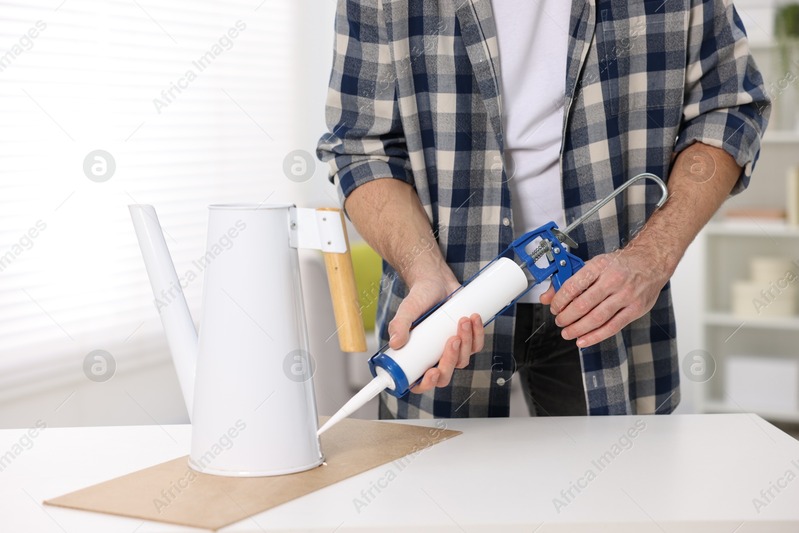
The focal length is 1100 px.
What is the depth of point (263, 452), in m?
1.14
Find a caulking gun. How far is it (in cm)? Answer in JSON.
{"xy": [478, 300], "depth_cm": 121.7}
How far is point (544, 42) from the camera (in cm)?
154.2
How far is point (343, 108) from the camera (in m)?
1.60
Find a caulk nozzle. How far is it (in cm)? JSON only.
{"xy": [359, 399], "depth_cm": 119.6}
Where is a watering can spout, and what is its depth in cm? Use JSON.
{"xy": [168, 297], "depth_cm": 120.4}
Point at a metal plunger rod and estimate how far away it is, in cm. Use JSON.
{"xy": [617, 193], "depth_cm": 135.8}
